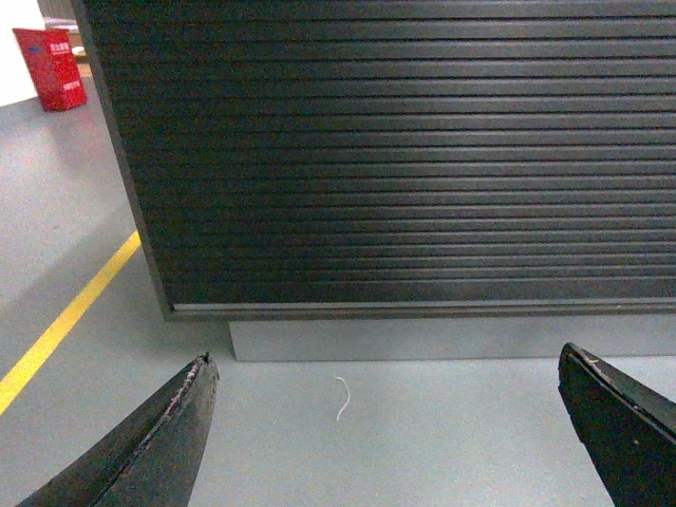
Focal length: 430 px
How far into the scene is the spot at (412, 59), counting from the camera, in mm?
About 555 millimetres

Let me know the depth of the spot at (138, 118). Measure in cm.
About 59.1 centimetres

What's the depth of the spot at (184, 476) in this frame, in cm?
About 8.5 centimetres

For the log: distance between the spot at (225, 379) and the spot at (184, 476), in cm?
About 79.2 centimetres

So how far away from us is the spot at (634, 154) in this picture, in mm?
About 620 millimetres

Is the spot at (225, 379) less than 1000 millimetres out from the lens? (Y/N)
Y

